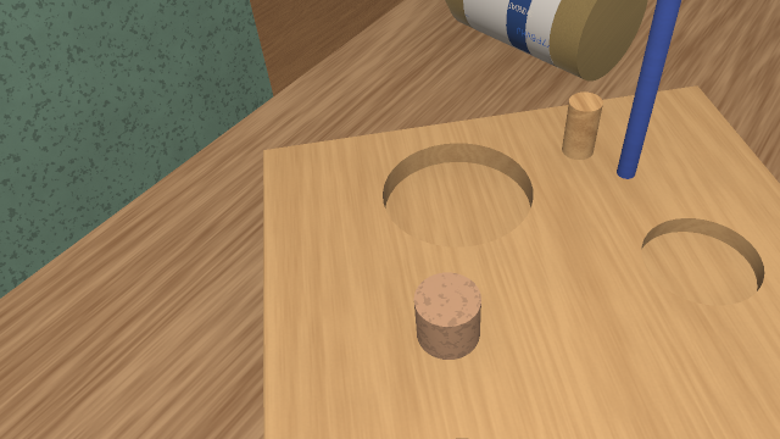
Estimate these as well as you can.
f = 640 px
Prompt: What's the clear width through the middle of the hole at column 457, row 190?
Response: About 5.2cm.

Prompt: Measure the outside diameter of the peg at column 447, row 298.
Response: About 1.8cm.

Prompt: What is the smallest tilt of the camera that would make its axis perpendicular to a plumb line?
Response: About 46 degrees.

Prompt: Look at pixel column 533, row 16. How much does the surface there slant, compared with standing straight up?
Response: About 14 degrees.

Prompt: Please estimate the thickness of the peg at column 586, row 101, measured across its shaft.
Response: About 1.1cm.

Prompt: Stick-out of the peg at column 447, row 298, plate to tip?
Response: About 1.6cm.

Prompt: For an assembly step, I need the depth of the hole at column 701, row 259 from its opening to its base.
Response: About 0.6cm.

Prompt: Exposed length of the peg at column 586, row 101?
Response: About 2.1cm.

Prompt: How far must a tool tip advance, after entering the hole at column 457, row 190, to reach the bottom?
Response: About 0.9cm.

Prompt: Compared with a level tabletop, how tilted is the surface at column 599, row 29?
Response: About 90 degrees.

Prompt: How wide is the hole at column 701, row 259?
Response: About 3.5cm.

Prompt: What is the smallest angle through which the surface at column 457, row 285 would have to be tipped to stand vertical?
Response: About 90 degrees.

